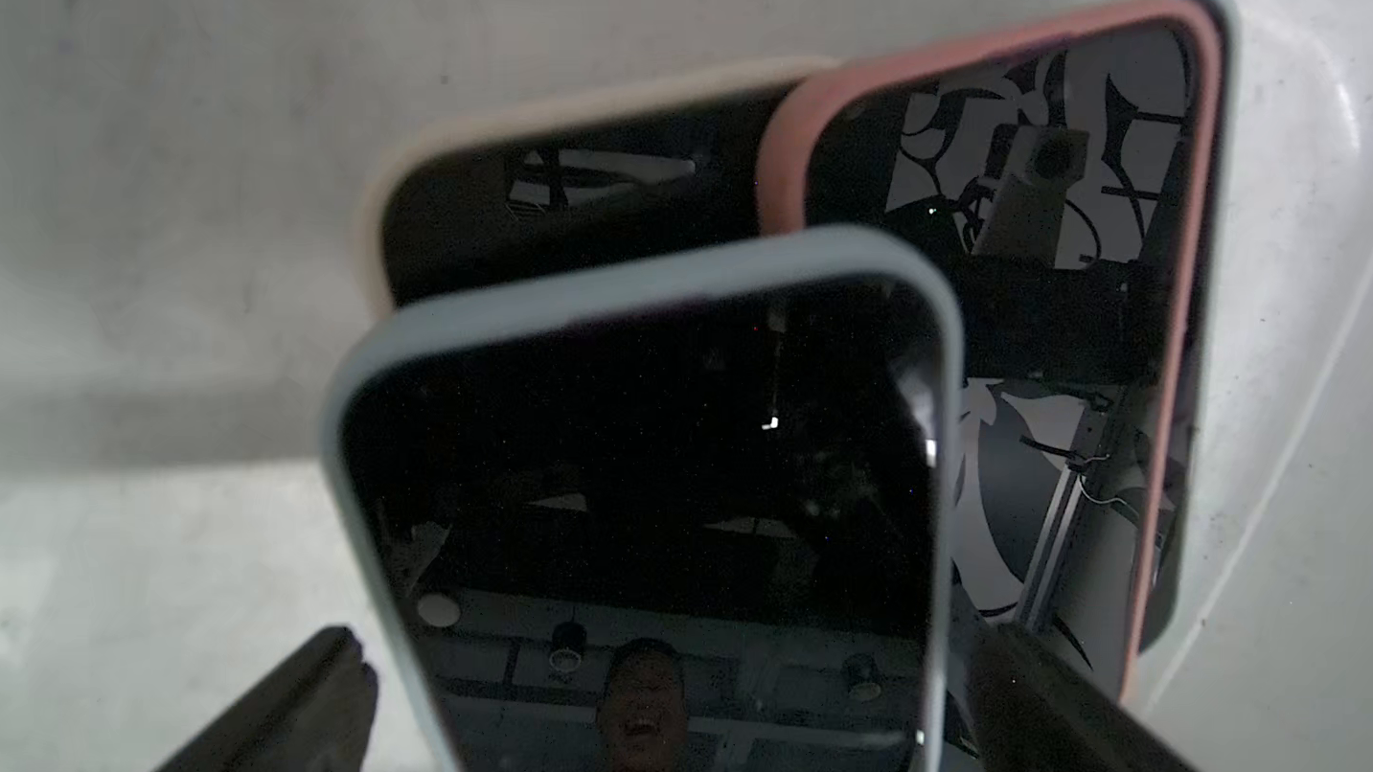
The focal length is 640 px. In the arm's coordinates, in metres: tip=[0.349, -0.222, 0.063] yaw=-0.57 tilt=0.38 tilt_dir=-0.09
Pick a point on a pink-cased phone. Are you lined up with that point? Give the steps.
Pink-cased phone: pixel (861, 157)
Going straight down, the gripper lands at: (586, 512)
Gap right in the picture ≈ 0.030 m
Gap up in the picture ≈ 0.069 m
Picture right, in the arm's axes = (cos(yaw), sin(yaw)) = (cos(-0.57), sin(-0.57)) = (0.842, -0.540)
Picture up, in the arm's axes = (-sin(yaw), cos(yaw)) = (0.540, 0.842)
Move = gap right × picture right + gap up × picture up = 0.030 × (0.842, -0.540) + 0.069 × (0.540, 0.842) = (0.063, 0.042) m
Target = tip + move = (0.349, -0.222) + (0.063, 0.042) = (0.412, -0.180) m
Distance to move = √(0.063² + 0.042²) = 0.076 m
Lined up (within 0.02 m)? 0.076 ≥ 0.02, so no
